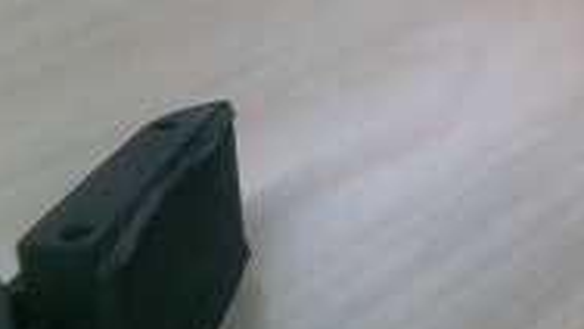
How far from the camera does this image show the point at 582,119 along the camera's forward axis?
12.4 cm

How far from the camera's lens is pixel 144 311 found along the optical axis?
2.90 inches

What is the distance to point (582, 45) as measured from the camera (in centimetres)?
13.0

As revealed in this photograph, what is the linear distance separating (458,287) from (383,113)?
35 mm

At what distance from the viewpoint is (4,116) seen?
0.128 metres

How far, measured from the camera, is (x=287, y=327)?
0.371 ft

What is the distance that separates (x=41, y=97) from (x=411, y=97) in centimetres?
6.7

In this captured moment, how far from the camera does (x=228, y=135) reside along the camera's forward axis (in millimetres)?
94

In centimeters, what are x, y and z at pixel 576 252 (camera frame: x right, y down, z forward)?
(5.1, 1.6, 11.5)

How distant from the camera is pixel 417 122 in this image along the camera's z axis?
125mm

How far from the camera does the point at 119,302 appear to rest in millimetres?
69

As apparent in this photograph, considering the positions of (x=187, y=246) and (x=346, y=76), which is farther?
(x=346, y=76)

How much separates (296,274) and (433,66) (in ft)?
0.156

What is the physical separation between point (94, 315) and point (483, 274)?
0.069 m

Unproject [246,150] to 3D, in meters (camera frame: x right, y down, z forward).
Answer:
(-0.007, -0.003, 0.125)

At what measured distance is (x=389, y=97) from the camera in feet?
0.418

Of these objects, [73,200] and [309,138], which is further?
[309,138]

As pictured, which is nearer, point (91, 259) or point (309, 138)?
point (91, 259)

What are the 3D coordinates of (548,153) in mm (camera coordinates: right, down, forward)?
(49, -2, 122)

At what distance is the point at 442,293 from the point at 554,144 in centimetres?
3.6
